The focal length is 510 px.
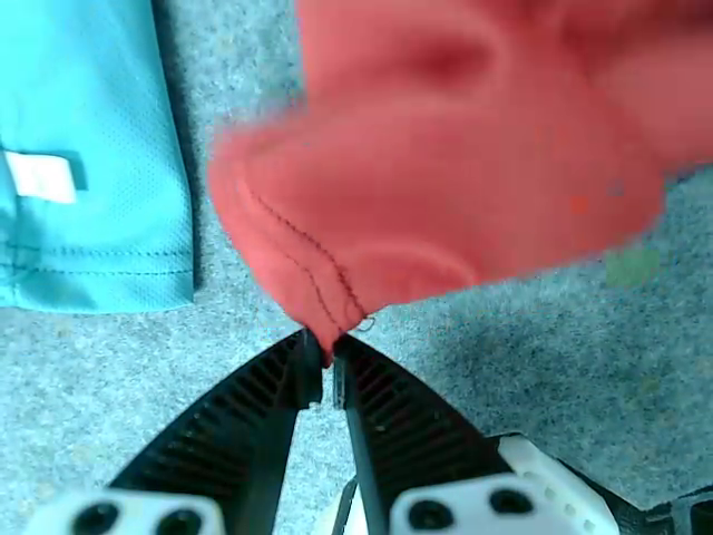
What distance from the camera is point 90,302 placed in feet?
0.494

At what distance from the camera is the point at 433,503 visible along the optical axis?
74mm

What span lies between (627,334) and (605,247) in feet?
0.117

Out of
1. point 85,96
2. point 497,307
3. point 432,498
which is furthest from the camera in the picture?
point 497,307

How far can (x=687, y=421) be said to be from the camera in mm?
185

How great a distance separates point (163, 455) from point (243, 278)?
90 millimetres

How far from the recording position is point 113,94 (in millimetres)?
134

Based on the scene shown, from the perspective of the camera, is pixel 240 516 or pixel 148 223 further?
pixel 148 223

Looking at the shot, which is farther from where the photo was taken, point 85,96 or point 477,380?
point 477,380

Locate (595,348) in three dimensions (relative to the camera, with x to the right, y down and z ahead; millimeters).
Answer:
(87, 30, 177)

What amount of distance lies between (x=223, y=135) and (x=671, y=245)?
0.146 metres

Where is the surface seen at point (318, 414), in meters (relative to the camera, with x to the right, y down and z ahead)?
(-0.010, 0.057, 0.191)

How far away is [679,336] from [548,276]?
5.2cm

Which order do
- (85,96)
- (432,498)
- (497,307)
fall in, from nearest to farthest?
1. (432,498)
2. (85,96)
3. (497,307)

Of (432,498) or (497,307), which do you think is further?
(497,307)

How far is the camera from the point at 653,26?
0.434 feet

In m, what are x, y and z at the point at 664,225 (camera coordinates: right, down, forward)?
(0.101, -0.011, 0.161)

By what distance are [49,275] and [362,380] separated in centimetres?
9.7

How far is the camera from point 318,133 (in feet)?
0.457

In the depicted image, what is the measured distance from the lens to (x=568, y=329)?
175 millimetres

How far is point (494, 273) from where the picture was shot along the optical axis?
0.529 feet

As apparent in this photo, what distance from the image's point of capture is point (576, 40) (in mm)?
133

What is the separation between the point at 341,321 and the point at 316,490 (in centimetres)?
9.9
